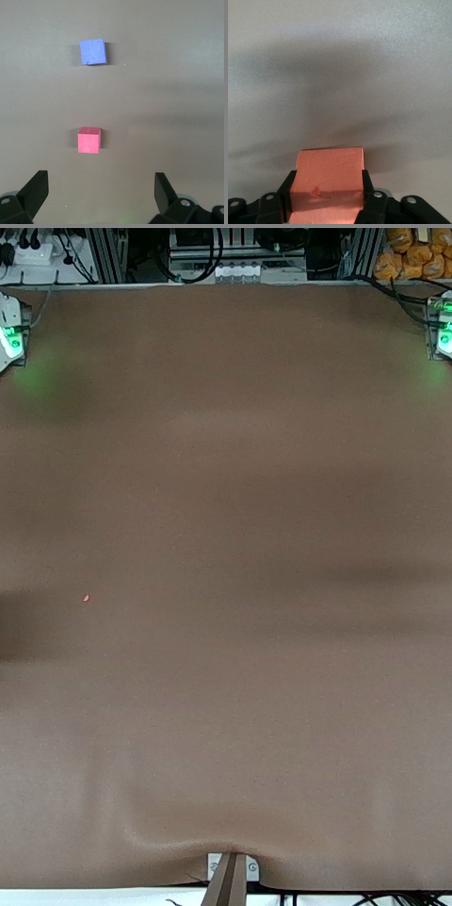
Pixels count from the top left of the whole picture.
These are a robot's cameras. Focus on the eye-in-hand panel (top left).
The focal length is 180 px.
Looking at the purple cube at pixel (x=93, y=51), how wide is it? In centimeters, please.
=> 7 cm
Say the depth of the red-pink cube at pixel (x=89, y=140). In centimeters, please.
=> 52 cm
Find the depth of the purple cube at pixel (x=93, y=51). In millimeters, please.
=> 460 mm
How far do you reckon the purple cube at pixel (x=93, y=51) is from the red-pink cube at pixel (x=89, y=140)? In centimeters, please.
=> 24 cm
